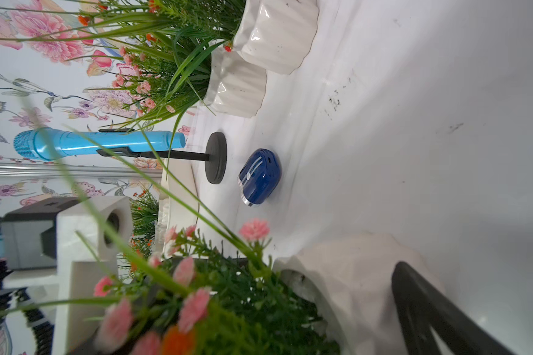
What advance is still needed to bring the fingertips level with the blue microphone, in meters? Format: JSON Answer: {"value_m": 0.223}
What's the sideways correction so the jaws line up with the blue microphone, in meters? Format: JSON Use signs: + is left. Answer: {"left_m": 0.328}
